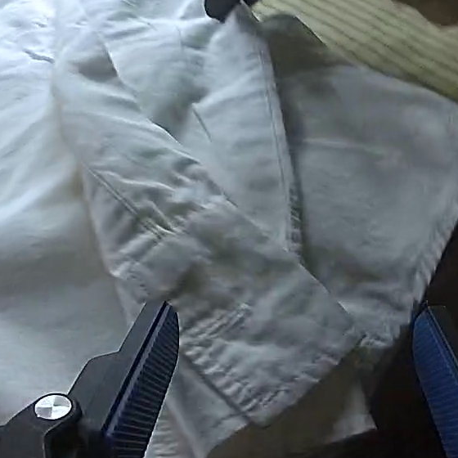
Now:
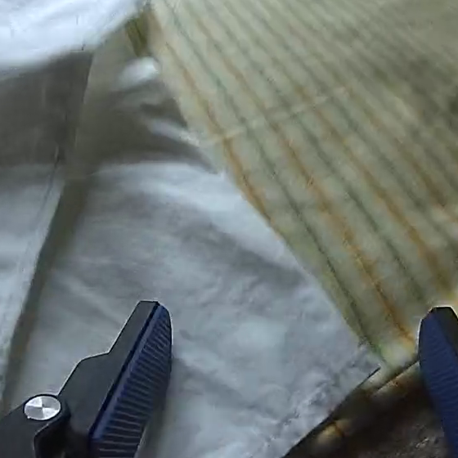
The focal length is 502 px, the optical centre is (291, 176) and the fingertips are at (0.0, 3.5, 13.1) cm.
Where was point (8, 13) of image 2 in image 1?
[130, 9]
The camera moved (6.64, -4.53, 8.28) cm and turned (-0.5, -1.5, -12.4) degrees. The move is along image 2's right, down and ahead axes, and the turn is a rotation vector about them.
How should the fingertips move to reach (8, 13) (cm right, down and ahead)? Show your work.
Match in image 1: (130, 9)
Lens distortion: too large to triangulate
Estimated depth ≈ 19.5 cm
Right of the camera ≈ -13.0 cm
Down from the camera ≈ -7.5 cm
Offset = (right, down, depth) - fingertips = (-13.0, -7.5, 19.5) - (0.0, 3.5, 13.1) = (-13.0, -11.0, 6.4) cm
Is that point where the fingertips would close? no
